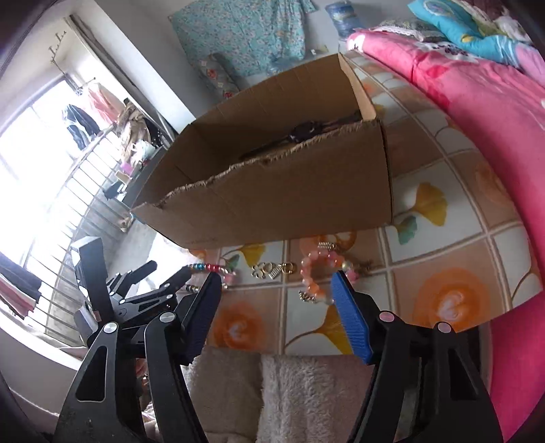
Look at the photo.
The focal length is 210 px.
(1) In this photo, does pixel (427, 251) lie less than 70 mm from the point the shot was taken from?
[A] No
[B] Yes
Solution: [A] No
(2) Pixel (437, 116) from pixel (144, 228), distance?
[A] 983 mm
[B] 462 mm
[C] 2091 mm
Solution: [C] 2091 mm
(3) Let me know the depth of pixel (401, 195).
[A] 317 mm
[B] 183 mm
Solution: [B] 183 mm
(4) Is pixel (178, 63) in excess of 900 mm from the lens?
[A] No
[B] Yes
Solution: [B] Yes
(5) Pixel (266, 332) and pixel (208, 83): which one is nearer to the camera?
[A] pixel (266, 332)
[B] pixel (208, 83)
Solution: [A] pixel (266, 332)
(6) What distance separates pixel (437, 116) from the camera?
[A] 71 mm
[B] 193 mm
[C] 319 mm
[D] 117 mm
Solution: [B] 193 mm
